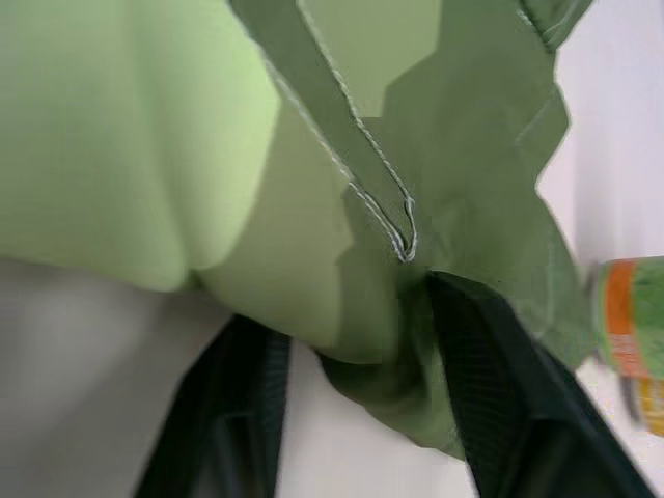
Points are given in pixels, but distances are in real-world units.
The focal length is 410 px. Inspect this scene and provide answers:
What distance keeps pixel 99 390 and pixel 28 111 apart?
2.01 inches

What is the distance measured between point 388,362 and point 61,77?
0.08m

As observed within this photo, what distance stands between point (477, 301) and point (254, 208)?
0.137 feet

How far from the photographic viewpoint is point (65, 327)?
7.4cm

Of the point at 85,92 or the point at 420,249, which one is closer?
the point at 85,92

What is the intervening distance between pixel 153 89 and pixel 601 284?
22.4 cm

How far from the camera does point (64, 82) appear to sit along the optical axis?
69mm

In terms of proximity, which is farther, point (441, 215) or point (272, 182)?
point (441, 215)

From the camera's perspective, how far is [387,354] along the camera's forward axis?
0.262ft

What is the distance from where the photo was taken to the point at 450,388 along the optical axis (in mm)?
80

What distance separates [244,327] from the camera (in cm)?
6.5

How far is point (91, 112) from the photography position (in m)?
0.07

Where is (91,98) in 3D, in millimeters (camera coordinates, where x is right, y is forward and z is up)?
(-41, 70, 26)

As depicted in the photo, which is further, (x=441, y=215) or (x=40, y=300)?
(x=441, y=215)

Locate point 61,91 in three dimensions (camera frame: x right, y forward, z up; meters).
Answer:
(-0.045, 0.069, 0.027)

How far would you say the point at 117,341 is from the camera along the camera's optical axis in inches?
3.06

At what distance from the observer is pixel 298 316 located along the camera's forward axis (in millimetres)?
65

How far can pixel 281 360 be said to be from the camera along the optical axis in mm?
67

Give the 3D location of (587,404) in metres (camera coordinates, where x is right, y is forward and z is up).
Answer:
(0.042, 0.065, -0.025)

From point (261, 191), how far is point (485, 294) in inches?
1.74
